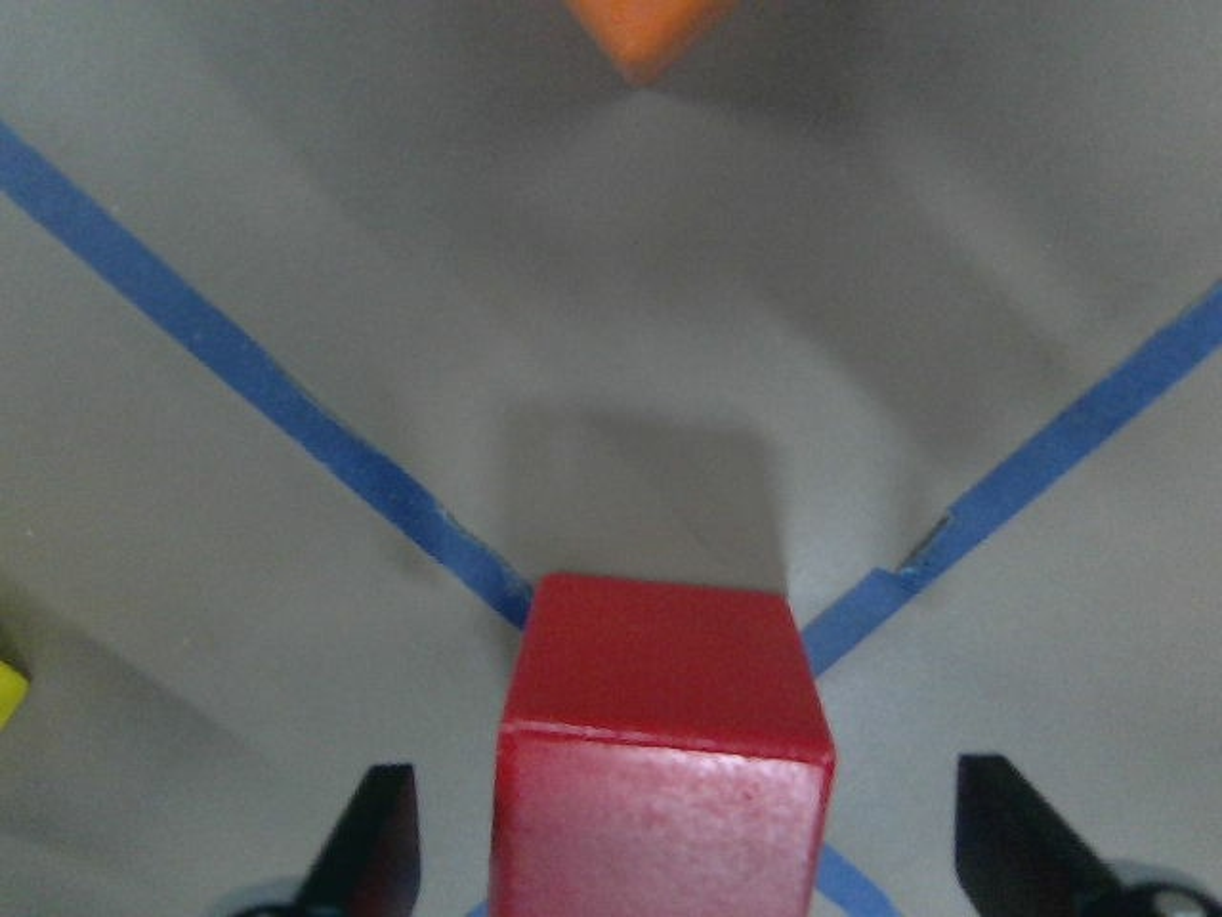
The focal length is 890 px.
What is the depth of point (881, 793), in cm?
18.6
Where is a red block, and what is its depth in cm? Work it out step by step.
Position in the image: (669, 755)
Opposite edges: (500, 744), (833, 762)
Size in pixels = √((833 - 500)² + (762 - 744)²) = 333 px
Real size ≈ 4.8 cm
Depth = focal length × real size / size in pixels = 890 × 4.8 / 333 = 12.8 cm
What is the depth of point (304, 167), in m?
0.150
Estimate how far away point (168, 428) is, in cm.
16.6
